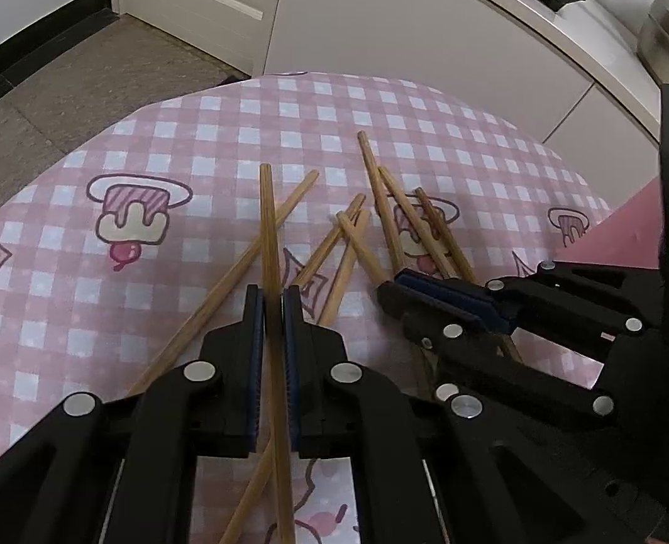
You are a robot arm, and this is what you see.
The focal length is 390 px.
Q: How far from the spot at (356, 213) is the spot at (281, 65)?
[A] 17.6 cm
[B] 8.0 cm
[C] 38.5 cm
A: C
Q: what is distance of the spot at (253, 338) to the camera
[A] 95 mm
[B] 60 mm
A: A
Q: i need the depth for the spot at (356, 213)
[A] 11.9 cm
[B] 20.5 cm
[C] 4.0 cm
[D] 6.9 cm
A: B
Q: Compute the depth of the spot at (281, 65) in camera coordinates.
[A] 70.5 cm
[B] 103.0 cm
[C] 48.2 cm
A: C
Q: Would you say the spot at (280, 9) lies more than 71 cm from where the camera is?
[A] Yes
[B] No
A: B
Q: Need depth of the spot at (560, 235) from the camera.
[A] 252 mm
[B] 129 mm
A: A
